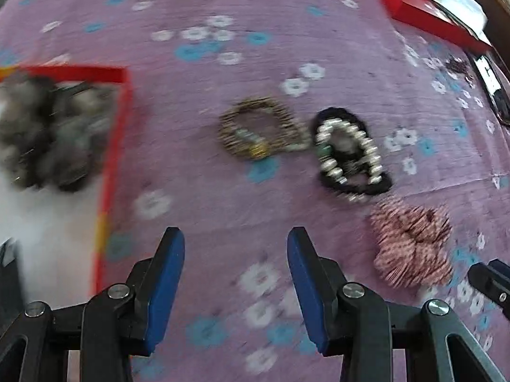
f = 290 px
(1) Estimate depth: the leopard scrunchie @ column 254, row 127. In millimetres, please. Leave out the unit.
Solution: 250
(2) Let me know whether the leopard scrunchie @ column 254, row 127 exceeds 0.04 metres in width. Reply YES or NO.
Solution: YES
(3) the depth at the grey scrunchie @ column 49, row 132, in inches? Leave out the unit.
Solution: 6.8
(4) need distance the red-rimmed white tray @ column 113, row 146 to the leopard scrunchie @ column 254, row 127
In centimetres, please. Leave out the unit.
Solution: 11.7
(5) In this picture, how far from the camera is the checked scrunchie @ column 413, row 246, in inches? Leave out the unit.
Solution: 7.4
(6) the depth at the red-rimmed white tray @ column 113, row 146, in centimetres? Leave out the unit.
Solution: 19.9
